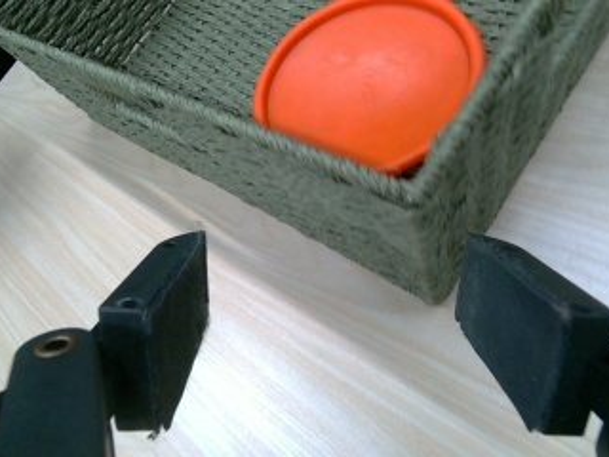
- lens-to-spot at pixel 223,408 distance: 0.244m
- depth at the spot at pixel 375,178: 0.129m
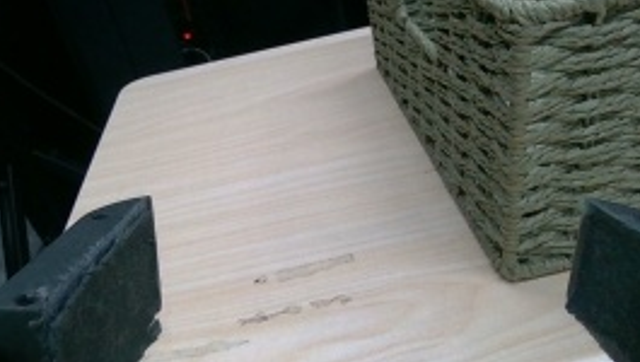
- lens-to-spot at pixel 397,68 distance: 0.359m
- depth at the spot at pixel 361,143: 0.349m
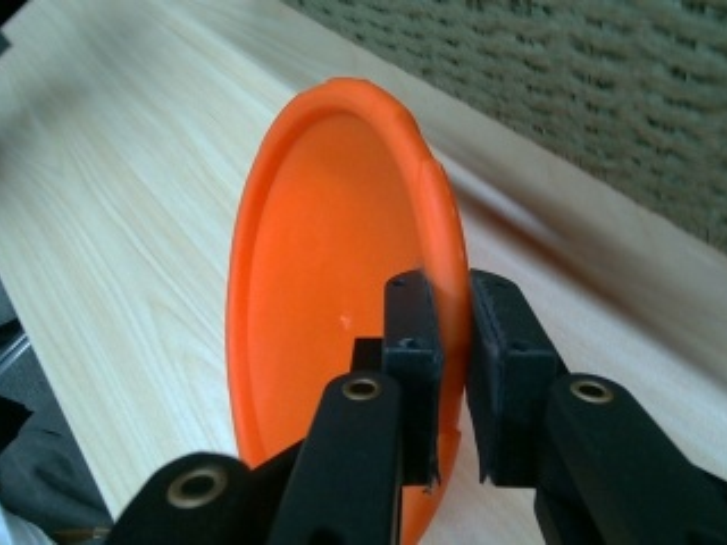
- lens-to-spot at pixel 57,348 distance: 0.282m
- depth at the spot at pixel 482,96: 0.216m
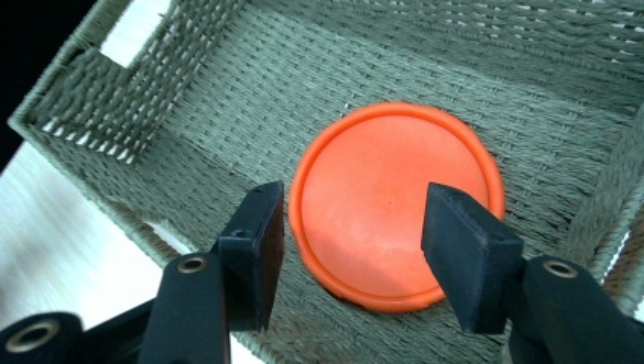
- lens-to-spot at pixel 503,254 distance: 0.069m
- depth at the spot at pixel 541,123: 0.232m
